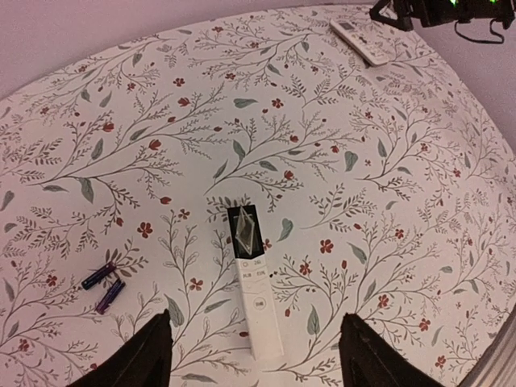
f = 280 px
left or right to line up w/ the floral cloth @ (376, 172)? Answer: Right.
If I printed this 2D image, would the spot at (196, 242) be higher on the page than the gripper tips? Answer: Yes.
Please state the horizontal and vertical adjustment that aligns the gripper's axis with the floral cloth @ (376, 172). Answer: Right: 16.0 cm and down: 4.0 cm.
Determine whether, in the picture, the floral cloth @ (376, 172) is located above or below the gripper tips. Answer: Above.
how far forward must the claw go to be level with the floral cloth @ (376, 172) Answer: Approx. 25.7 cm.
